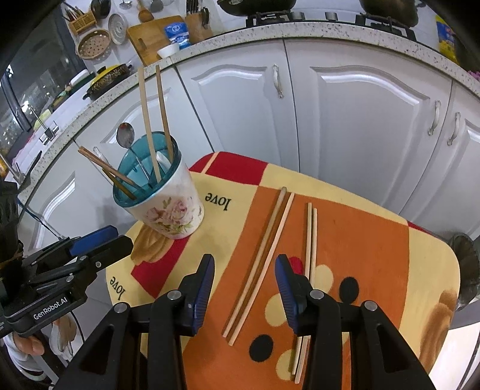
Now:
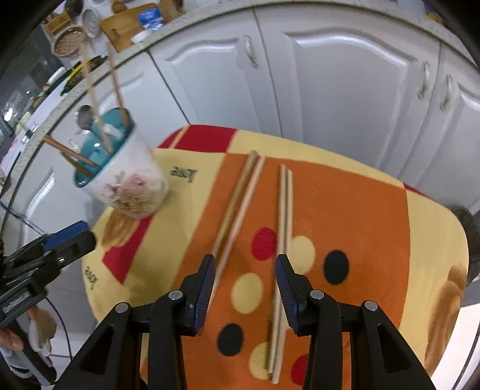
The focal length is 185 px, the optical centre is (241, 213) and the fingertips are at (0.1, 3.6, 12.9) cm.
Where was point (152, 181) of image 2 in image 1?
[193, 207]
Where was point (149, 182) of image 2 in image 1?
[190, 208]
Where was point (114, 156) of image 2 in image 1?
[163, 183]
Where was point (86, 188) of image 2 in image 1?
[130, 208]
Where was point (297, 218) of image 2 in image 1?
[320, 250]
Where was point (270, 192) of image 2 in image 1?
[298, 227]
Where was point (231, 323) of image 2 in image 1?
[262, 334]
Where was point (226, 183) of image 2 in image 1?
[259, 215]
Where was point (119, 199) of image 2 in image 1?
[161, 222]
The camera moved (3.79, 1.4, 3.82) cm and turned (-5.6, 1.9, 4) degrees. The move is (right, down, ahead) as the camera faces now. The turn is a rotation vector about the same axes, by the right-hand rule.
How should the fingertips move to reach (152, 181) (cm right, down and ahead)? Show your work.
Match in image 1: (193, 207)
Lens distortion: too large to triangulate
Depth ≈ 23.0 cm
Right of the camera ≈ -12.2 cm
Down from the camera ≈ -4.3 cm
From the fingertips = (right, down, depth) - fingertips = (-12.2, -4.3, 23.0) - (0.1, 3.6, 12.9) = (-12.3, -7.9, 10.1) cm
Is that point where the fingertips would close? no
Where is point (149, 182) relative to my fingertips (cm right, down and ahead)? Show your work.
Match in image 1: (190, 208)
Lens distortion: too large to triangulate
Depth ≈ 22.5 cm
Right of the camera ≈ -12.4 cm
Down from the camera ≈ -4.1 cm
From the fingertips = (right, down, depth) - fingertips = (-12.4, -4.1, 22.5) - (0.1, 3.6, 12.9) = (-12.5, -7.7, 9.6) cm
Is that point where the fingertips would close? no
